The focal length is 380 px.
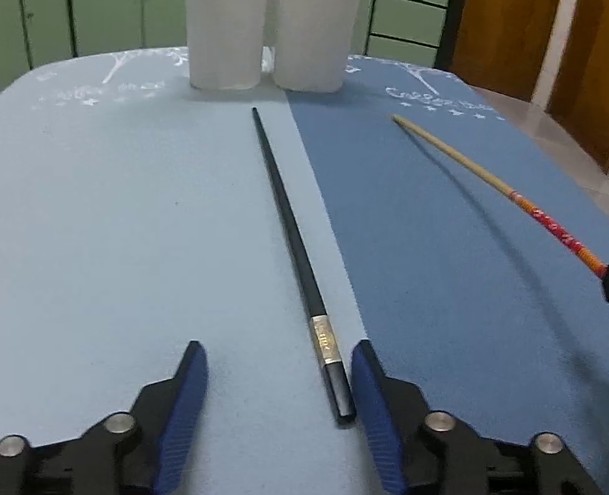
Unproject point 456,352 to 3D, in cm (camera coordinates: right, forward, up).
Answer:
(6.1, 14.0, -4.1)

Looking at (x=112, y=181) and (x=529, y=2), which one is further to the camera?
(x=529, y=2)

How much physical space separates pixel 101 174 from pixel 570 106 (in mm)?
3073

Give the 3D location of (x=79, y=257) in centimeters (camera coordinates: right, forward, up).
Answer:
(-10.2, 15.3, -0.4)

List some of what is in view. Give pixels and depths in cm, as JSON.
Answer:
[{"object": "table", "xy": [30, 263], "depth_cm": 14.5}]

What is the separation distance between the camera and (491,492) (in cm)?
6.4

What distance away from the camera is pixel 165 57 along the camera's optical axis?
373mm

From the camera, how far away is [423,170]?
243 mm

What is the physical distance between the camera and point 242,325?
139 mm

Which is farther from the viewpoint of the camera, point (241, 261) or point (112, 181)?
point (112, 181)

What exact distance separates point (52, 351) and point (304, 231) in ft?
0.406

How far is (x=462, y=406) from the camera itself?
0.122m

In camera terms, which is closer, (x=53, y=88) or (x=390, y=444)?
(x=390, y=444)

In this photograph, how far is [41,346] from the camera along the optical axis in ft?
0.384

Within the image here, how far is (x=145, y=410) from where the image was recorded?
0.260 feet

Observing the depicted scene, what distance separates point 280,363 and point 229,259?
0.181ft

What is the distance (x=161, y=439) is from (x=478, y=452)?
6.8 cm

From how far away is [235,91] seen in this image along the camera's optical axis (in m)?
0.311
